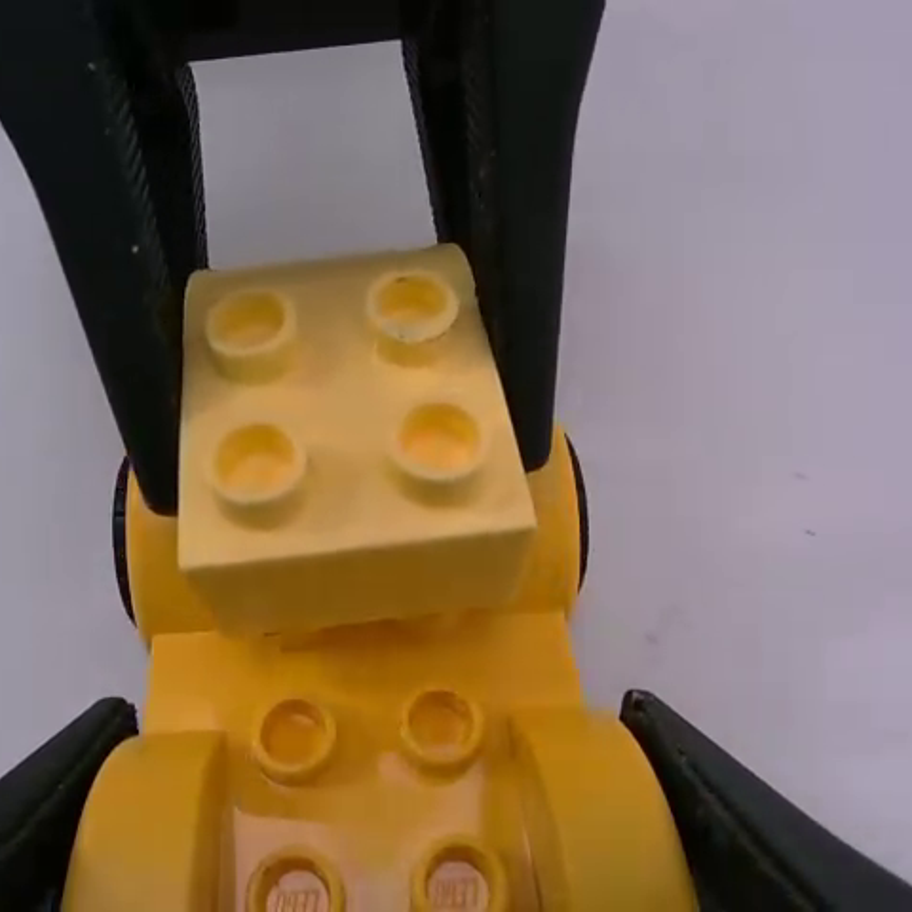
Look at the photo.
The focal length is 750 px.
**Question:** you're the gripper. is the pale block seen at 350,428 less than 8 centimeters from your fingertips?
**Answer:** yes

